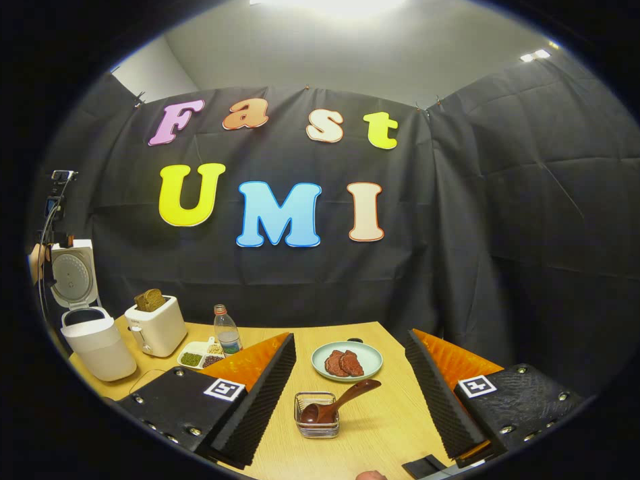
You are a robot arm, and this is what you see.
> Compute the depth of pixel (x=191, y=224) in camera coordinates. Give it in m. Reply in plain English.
In camera coordinates, pixel (x=191, y=224) has a depth of 0.808m.
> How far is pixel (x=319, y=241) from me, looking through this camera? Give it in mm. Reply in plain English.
The z-distance from the camera to pixel (x=319, y=241) is 904mm.
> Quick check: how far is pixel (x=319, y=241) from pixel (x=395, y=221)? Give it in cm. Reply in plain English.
A straight line from pixel (x=319, y=241) to pixel (x=395, y=221) would be 36.1cm long.
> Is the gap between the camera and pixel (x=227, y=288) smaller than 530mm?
no
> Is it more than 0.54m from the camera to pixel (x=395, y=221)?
yes
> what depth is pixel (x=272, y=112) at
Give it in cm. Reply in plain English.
From the viewpoint of this photo, pixel (x=272, y=112) is 88.8cm away.
